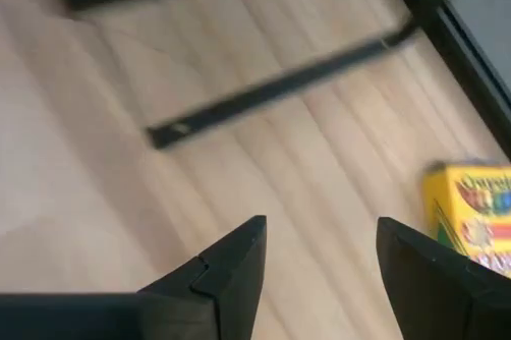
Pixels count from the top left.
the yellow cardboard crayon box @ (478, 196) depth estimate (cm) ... 22.3
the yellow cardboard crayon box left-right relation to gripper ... right
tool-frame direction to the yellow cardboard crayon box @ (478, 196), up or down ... down
